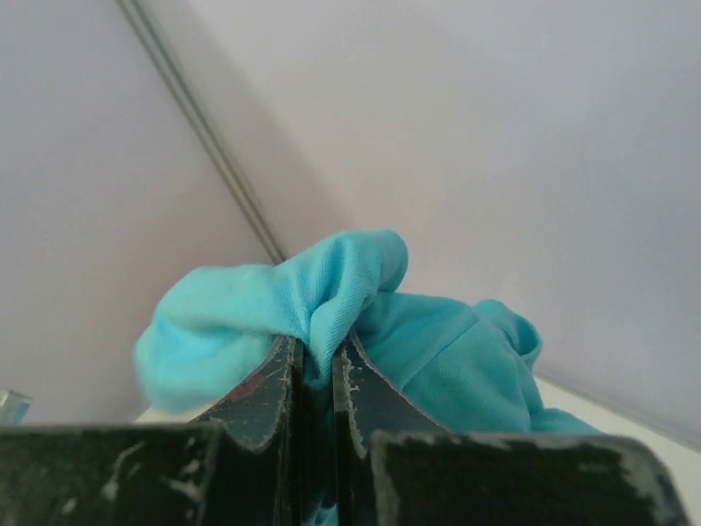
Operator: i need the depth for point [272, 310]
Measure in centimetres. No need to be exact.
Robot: 13 cm
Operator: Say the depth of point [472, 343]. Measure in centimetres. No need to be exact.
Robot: 14 cm
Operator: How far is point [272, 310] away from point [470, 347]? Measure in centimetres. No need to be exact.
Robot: 6 cm
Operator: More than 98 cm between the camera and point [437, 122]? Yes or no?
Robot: No
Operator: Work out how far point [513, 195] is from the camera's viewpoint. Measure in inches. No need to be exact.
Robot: 19 in
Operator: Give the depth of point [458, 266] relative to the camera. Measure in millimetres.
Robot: 641 mm
